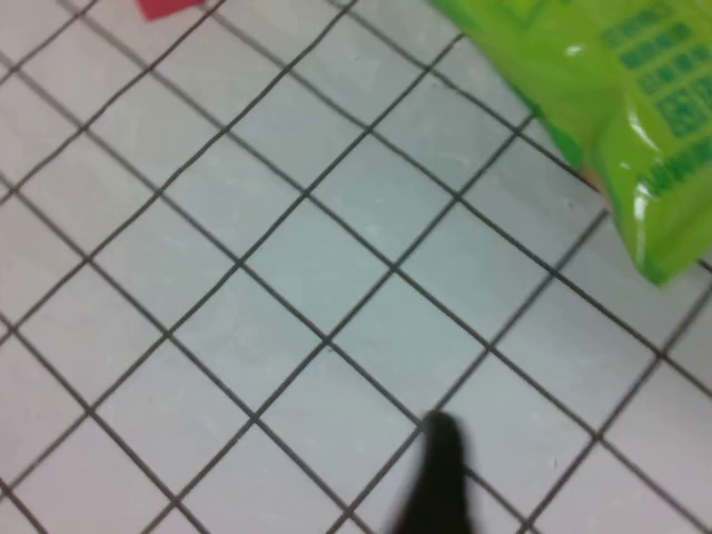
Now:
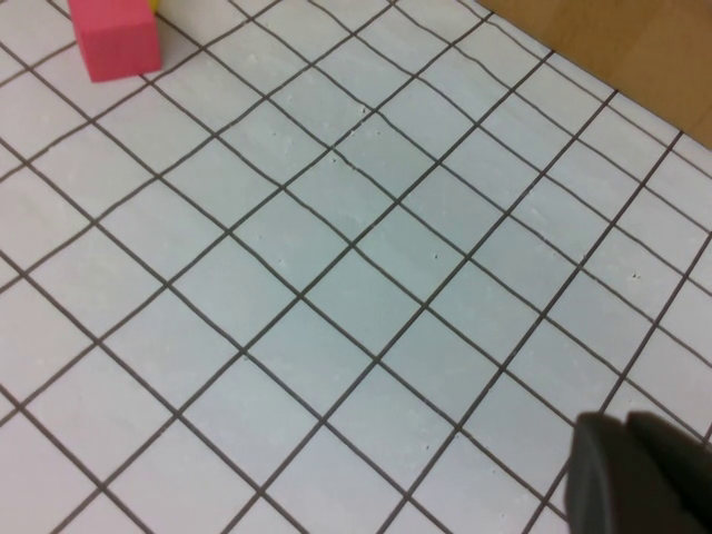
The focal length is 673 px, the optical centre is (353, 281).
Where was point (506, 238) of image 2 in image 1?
hidden
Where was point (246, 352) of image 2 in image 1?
[330, 341]
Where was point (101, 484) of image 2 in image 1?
[176, 498]
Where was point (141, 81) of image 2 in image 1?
[200, 12]
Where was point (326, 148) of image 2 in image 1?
[422, 70]
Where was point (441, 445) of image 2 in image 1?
[571, 452]
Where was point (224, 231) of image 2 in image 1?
[301, 193]
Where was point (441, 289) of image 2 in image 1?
[573, 247]
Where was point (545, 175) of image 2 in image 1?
out of view
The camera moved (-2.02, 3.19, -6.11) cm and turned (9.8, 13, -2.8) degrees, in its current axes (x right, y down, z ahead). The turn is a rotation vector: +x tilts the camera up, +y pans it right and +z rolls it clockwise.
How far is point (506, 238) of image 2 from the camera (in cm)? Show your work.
In image 1: hidden, so can't triangulate
Estimated depth ~ 36.0 cm
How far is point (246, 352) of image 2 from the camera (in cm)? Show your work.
In image 1: (330, 341)
Lens distortion: small
With the camera's turn undone = (330, 341) rotated by (-9.8, -13, 2.8) degrees = (164, 460)
Shift in y = 460 - 352 = 108 px
Pixels from centre = 460 - 281 = 179 px
Depth = (focal length * move down - pixels from centre * move ahead) / shift = (673 * 3.19 - 179 * (-6.11)) / 108 = (2146.87 - (-1093.69)) / 108 = 3240.56 / 108 = 30.0 cm
